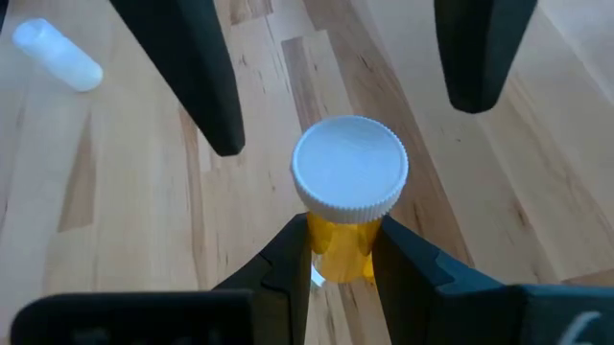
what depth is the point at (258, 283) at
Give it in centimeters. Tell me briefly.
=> Approximately 6.1 cm.
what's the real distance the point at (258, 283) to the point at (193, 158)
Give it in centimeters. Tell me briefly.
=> That's roughly 21.6 cm.
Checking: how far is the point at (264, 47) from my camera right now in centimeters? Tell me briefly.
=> Close to 28.9 cm.
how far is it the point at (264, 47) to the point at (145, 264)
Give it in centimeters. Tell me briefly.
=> Roughly 21.0 cm.
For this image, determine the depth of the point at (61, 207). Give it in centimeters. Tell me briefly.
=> The depth is 25.7 cm.
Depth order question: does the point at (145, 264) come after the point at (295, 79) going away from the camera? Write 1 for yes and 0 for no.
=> 0
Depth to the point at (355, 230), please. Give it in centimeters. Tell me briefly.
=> 8.0 cm or so.
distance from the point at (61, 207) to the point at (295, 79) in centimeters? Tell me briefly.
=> Best guess: 22.5 cm.
